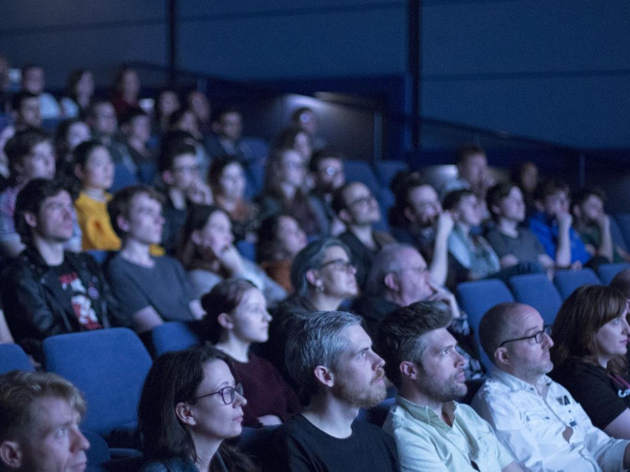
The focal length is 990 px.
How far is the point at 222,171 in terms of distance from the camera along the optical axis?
454 centimetres

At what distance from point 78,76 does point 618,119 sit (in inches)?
137

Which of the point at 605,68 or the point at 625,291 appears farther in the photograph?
the point at 605,68

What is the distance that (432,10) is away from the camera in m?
6.57

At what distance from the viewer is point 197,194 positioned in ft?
14.6

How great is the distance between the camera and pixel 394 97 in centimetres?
668

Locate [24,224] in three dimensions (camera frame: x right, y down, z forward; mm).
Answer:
(-967, -39, 3234)

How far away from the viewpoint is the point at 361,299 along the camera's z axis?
3408mm

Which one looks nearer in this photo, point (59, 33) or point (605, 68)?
point (605, 68)

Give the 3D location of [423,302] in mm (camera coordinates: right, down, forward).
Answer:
(267, 164, 2484)

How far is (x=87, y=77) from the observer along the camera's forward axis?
263 inches

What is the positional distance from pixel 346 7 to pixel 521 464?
483 cm

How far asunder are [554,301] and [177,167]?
1712 millimetres

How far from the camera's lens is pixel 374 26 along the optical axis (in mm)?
6752

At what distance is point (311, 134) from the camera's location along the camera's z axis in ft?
21.6

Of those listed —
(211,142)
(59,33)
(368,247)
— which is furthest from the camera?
(59,33)

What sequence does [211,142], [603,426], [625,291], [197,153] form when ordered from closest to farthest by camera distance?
1. [603,426]
2. [625,291]
3. [197,153]
4. [211,142]

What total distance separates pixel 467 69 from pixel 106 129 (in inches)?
95.0

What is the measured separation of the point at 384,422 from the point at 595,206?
139 inches

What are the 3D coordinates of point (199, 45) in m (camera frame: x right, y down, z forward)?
(-0.86, -1.41, 7.31)

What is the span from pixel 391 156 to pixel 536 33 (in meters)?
1.21

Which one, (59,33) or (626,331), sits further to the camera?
(59,33)

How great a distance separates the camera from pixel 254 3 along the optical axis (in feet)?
23.3
